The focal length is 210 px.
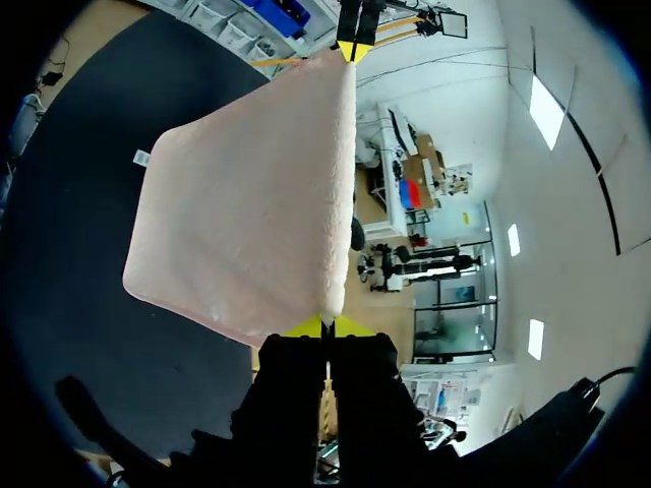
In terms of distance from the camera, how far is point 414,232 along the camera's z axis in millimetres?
3783

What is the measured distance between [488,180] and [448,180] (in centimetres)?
82.9

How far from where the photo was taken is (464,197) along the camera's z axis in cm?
337.5

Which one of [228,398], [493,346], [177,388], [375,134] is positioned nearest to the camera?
[177,388]

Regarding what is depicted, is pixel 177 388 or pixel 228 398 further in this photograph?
pixel 228 398

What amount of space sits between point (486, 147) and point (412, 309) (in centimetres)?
319.5

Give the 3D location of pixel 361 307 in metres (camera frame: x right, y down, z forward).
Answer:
(0.347, 0.733, 2.311)

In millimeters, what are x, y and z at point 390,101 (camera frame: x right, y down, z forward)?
(630, -1494, 1853)

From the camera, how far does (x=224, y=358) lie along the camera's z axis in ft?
1.28

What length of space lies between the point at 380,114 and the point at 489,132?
1.56m

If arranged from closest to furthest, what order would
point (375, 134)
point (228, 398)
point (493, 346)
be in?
point (228, 398) → point (375, 134) → point (493, 346)

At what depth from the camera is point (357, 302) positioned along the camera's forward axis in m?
2.25

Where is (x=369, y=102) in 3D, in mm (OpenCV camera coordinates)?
(417, -1491, 1906)

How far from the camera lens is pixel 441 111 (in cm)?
183.5

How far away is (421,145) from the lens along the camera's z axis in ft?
7.17

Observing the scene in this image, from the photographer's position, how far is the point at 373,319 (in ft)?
8.24

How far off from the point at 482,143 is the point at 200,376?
335.1 cm

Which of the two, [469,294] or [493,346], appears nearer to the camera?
[493,346]

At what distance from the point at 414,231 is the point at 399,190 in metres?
2.30

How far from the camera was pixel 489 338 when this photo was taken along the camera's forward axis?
279.1cm

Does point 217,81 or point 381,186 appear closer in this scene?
point 217,81

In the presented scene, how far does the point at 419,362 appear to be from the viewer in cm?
342.8

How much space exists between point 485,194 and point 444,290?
2.02 metres
